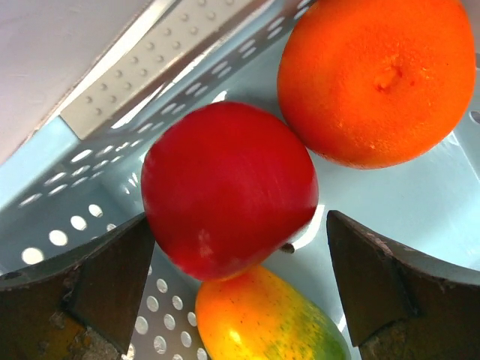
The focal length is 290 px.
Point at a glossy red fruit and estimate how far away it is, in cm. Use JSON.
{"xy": [230, 187], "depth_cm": 10.6}
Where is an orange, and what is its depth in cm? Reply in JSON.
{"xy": [376, 84], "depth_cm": 10.3}
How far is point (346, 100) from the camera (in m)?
0.107
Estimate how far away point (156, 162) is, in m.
0.115
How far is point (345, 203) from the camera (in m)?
0.177
